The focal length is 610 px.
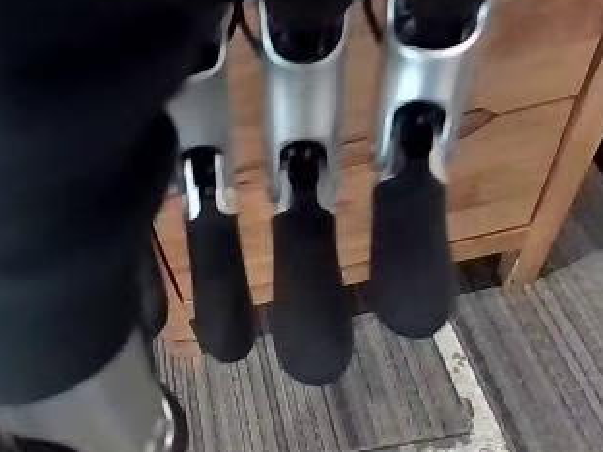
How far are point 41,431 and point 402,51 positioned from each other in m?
0.105

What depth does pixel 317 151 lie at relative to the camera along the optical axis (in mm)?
149

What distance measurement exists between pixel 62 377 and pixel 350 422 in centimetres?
69.9

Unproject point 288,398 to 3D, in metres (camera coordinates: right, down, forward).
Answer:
(-0.016, 0.220, 0.769)

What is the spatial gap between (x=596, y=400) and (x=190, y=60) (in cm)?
81.1

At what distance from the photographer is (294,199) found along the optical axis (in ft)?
0.490

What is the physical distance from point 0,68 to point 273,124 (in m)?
0.066

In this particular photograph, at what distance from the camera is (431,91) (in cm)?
13.9

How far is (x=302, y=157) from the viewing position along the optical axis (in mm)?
150

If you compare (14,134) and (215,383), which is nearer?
(14,134)

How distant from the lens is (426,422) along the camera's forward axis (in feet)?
2.466

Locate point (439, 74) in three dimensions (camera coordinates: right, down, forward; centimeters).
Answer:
(2.7, -3.1, 13.6)

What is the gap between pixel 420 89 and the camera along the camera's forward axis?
0.139 metres

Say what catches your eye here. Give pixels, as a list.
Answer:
- wooden nightstand (559, 76)

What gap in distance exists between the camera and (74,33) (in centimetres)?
6.2

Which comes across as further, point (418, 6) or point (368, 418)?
point (368, 418)

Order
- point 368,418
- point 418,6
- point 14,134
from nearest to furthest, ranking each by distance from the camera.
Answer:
point 14,134
point 418,6
point 368,418

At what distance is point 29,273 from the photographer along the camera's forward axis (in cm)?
7.7
